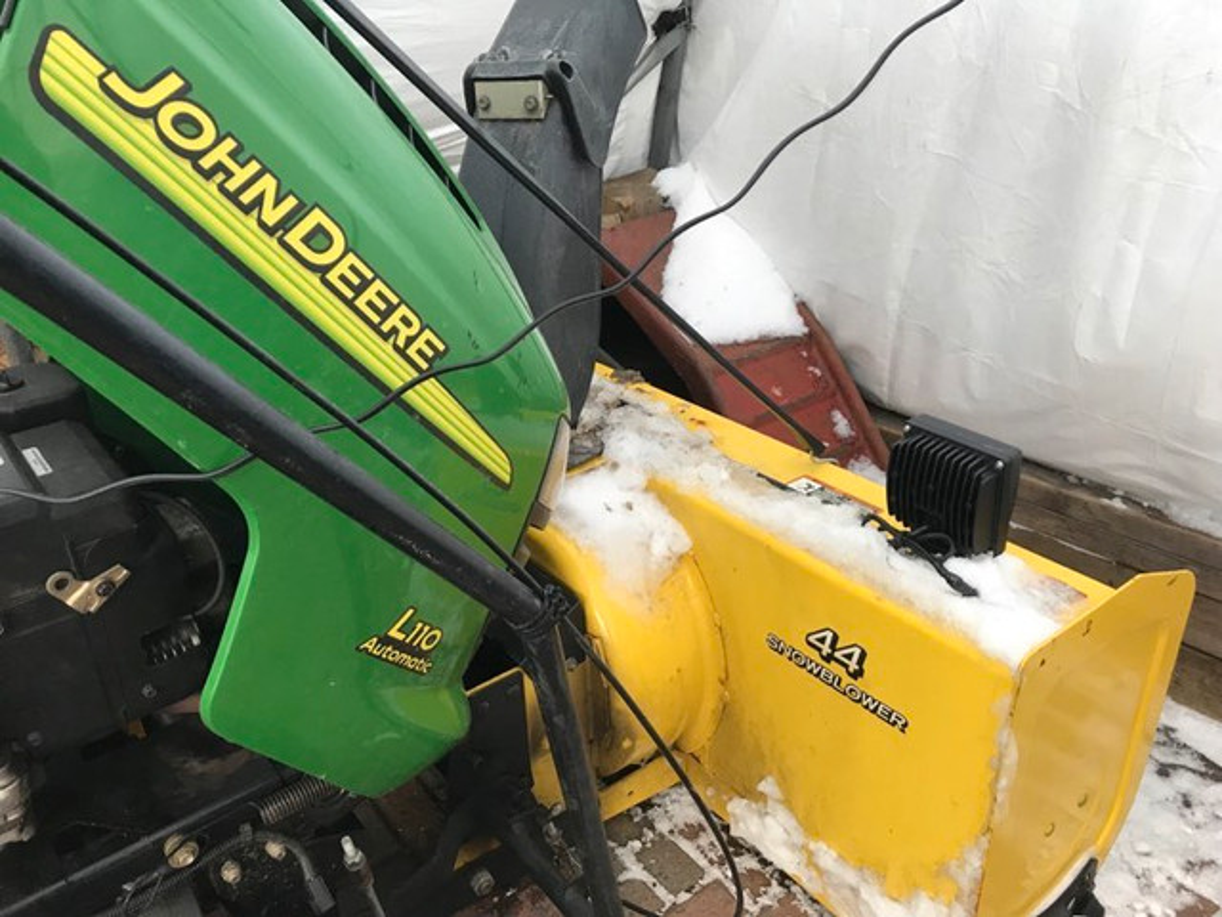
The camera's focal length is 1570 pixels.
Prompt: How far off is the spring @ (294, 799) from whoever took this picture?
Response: Around 162.1cm.

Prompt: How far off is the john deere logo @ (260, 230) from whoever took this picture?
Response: Around 135.6cm.

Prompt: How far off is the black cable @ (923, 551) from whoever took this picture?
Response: Around 165.7cm.

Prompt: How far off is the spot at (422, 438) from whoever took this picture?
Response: Around 147.9cm.

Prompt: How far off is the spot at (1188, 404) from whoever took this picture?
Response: Around 220.0cm.

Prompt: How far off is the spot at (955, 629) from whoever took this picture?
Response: Around 158.5cm.

